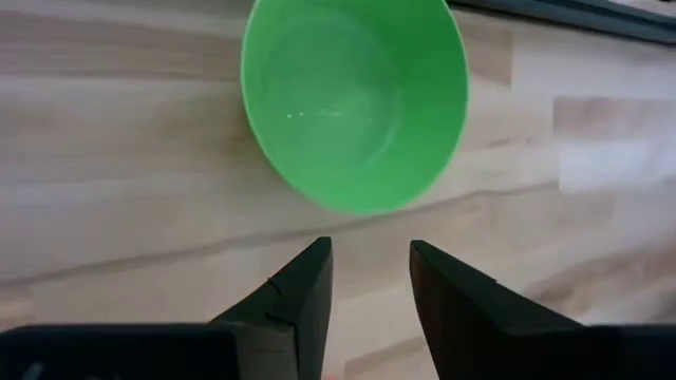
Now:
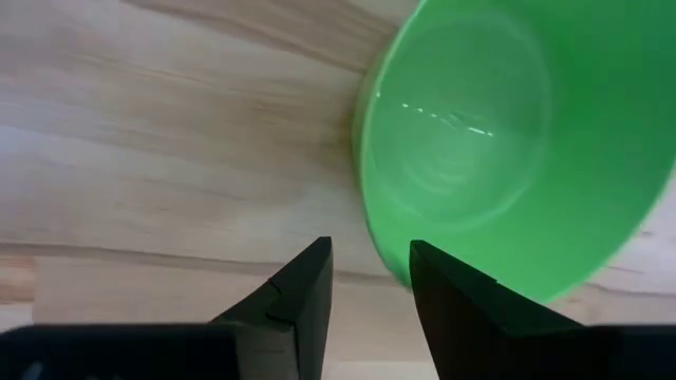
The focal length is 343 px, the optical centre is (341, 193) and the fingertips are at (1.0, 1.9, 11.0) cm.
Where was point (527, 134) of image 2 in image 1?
[379, 90]
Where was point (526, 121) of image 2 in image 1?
[374, 82]
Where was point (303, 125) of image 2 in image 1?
[211, 129]
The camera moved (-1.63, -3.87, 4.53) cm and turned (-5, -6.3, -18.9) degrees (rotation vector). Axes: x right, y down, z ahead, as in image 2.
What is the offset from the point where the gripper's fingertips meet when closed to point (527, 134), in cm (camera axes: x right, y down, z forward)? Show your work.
In image 1: (379, 90)
Lens distortion: small
Without the rotation = (379, 90) rotated by (5, 6.3, 18.9) degrees = (457, 79)
Shift in x = 457 - 527 = -70 px
Pixels from centre = 457 - 341 = 116 px
Depth = (focal length * move right - pixels from centre * move ahead) / shift = (343 * (-1.63) - 116 * 4.53) / (-70) = (-559.09 - 525.48) / (-70) = -1084.57 / (-70) = 15.5 cm
Right of the camera ≈ 8.6 cm
Down from the camera ≈ -2.7 cm
Offset = (right, down, depth) - fingertips = (8.6, -2.7, 15.5) - (1.0, 1.9, 11.0) = (7.6, -4.6, 4.5) cm
If I closed now, would that point be between the fingertips? no
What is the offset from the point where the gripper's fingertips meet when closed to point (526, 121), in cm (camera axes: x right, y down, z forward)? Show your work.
In image 1: (374, 82)
Lens distortion: small
Without the rotation = (374, 82) rotated by (5, 6.3, 18.9) degrees = (455, 70)
Shift in x = 455 - 526 = -71 px
Pixels from centre = 455 - 341 = 114 px
Depth = (focal length * move right - pixels from centre * move ahead) / shift = (343 * (-1.63) - 114 * 4.53) / (-71) = (-559.09 - 516.42) / (-71) = -1075.51 / (-71) = 15.1 cm
Right of the camera = (x - centre x) * depth / focal length = (526 - 341) * 15.1 / 343 = 8.1 cm
Down from the camera = (y - centre y) * depth / focal length = (121 - 193) * 15.1 / 343 = -3.2 cm
Offset = (right, down, depth) - fingertips = (8.1, -3.2, 15.1) - (1.0, 1.9, 11.0) = (7.1, -5.1, 4.1) cm
If I closed now, would that point be between the fingertips? no
